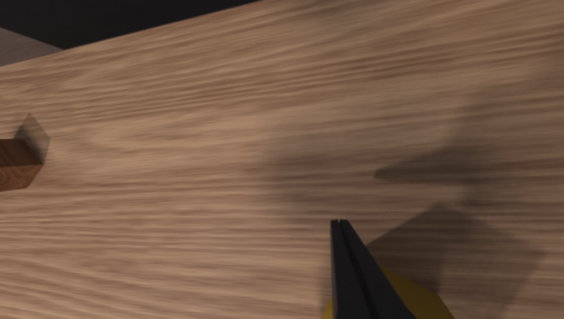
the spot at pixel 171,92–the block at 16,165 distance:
5.2in
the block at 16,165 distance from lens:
6.4in
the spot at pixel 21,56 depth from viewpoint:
56.0in
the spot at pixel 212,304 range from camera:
5.9in
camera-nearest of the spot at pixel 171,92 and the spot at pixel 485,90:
the spot at pixel 485,90
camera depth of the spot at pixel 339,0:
4.7in
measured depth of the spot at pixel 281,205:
5.3in
